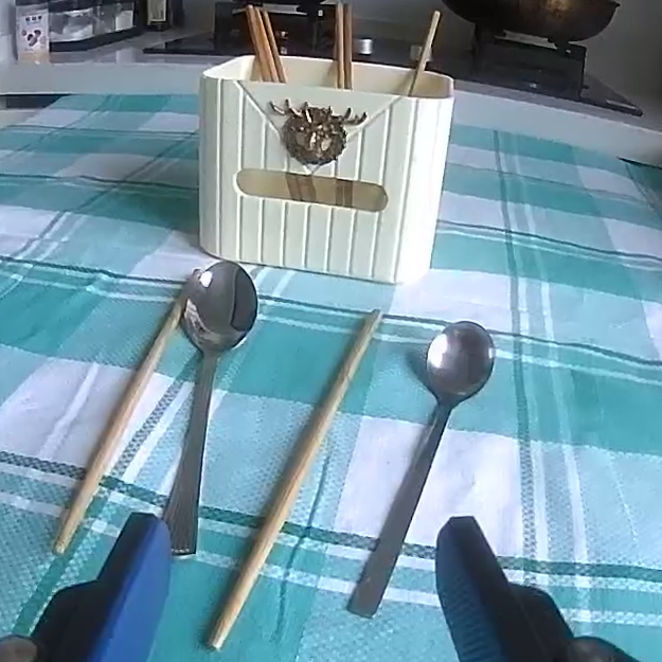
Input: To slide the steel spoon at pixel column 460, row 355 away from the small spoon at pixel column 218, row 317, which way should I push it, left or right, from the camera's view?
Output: right
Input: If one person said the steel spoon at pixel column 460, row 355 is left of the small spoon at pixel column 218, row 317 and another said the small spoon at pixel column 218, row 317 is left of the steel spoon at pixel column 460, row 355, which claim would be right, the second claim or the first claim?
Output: the second claim
